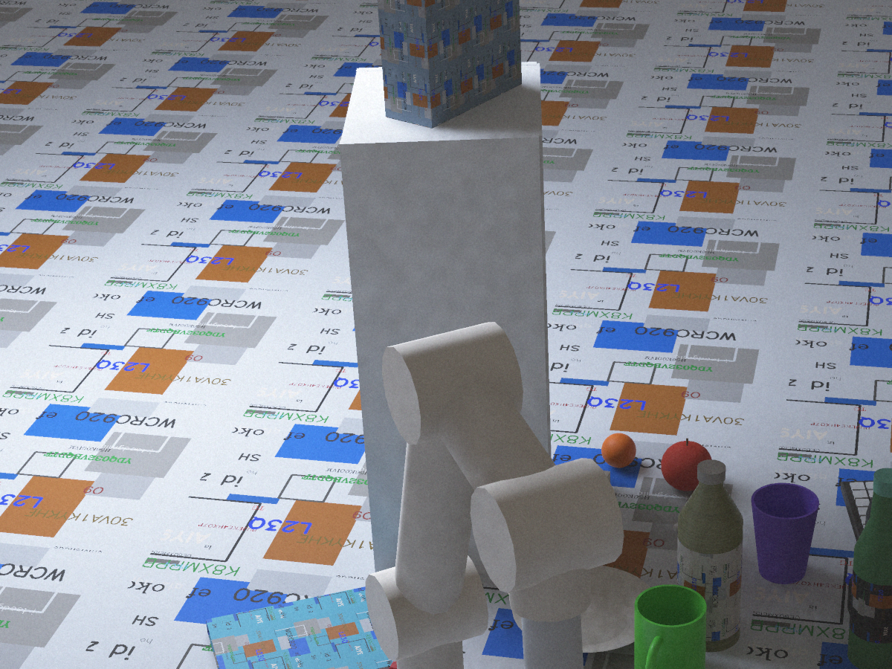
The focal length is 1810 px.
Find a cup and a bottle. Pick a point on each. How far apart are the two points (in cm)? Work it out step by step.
Cup: at (783, 530), depth ≈ 205.0 cm
Bottle: at (713, 554), depth ≈ 193.0 cm
Difference in the image plane ≈ 9.8 cm
Depth difference = 205.0 - 193.0 = 12.0 cm
Straight-line distance = √(difference in the image plane² + depth difference²) = √(9.8² + 12.0²) = 15.5 cm
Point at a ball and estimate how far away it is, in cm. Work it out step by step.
Pixel: (618, 450)
Edge pixels: (606, 438), (630, 462)
Span in the image = √((630 - 606)² + (462 - 438)²) = 34 px
Real span ≈ 4.3 cm
Distance from the camera = focal length × real span / span in the image = 1810 × 4.3 / 34 = 228.9 cm
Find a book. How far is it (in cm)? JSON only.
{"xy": [299, 635], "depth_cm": 202.4}
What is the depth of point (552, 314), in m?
2.73
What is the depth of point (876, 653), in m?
1.93
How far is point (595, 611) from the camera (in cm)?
206.0
